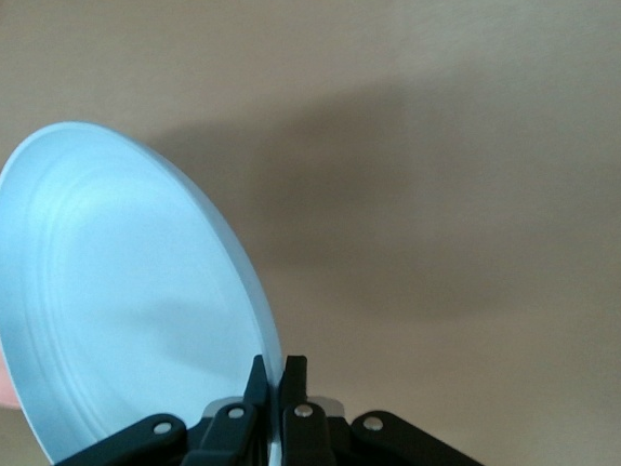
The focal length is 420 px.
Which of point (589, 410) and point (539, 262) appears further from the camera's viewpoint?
point (589, 410)

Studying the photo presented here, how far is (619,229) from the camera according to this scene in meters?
0.318

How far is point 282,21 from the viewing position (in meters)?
0.309

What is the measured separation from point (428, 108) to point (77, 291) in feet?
0.868

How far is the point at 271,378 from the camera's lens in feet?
0.457

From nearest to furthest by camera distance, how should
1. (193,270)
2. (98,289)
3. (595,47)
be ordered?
(193,270) < (98,289) < (595,47)

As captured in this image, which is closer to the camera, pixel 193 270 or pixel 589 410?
pixel 193 270

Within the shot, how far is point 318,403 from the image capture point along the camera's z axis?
13.0cm

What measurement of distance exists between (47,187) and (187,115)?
0.176 metres

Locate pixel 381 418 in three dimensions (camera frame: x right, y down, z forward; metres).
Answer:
(0.018, 0.049, 0.110)

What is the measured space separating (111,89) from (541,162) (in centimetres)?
35.1

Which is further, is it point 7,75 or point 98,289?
point 7,75

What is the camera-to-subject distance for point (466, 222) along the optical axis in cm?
33.7

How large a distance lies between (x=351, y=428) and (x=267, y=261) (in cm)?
27.6

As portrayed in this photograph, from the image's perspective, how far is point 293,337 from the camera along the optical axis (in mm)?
406

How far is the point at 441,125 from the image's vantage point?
1.041 ft

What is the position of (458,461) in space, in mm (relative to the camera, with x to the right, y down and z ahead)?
(33, 52, 95)

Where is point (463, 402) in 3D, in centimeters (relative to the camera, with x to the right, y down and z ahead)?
(14.4, 16.0, 39.4)

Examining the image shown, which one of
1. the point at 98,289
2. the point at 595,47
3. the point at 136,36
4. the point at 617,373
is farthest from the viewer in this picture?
the point at 617,373

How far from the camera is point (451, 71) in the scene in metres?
0.303

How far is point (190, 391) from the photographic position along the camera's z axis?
0.207 m

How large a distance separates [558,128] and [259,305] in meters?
0.273

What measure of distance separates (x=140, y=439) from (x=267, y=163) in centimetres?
27.0
